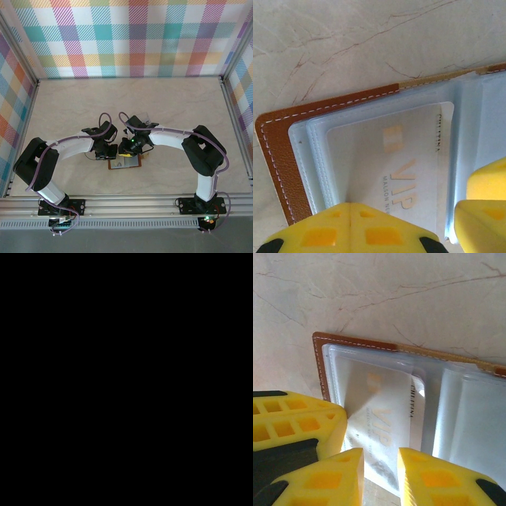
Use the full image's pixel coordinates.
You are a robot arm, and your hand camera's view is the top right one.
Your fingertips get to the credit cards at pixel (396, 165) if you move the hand 20 mm to the right, 18 mm up and 10 mm forward.
